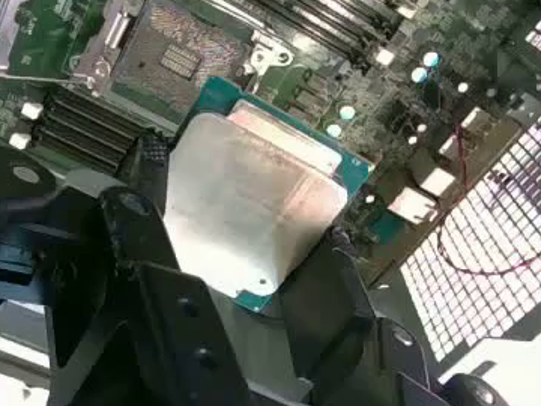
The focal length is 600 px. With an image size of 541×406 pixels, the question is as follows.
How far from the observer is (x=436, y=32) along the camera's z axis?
0.32 meters

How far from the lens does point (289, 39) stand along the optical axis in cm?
31.8

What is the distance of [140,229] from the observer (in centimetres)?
10.4

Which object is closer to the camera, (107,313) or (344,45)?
(107,313)

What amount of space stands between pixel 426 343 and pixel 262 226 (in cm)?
19.2

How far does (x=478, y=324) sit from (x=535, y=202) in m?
0.06

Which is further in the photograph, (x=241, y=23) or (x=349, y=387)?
(x=241, y=23)

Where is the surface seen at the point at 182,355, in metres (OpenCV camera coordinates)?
(-0.011, 0.019, 0.074)

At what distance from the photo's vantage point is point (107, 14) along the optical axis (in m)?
0.30

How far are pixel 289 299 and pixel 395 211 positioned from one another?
20.4 centimetres

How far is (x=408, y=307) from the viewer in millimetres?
333

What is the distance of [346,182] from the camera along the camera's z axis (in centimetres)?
15.3

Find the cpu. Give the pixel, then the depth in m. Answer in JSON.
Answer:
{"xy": [248, 199], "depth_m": 0.144}

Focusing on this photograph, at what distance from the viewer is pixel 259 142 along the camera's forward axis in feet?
0.46

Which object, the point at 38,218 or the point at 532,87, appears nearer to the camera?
the point at 38,218

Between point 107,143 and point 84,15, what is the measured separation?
0.235 ft

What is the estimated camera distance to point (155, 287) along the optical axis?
84 mm

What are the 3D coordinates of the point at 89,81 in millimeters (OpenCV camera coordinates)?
(-97, -65, 314)
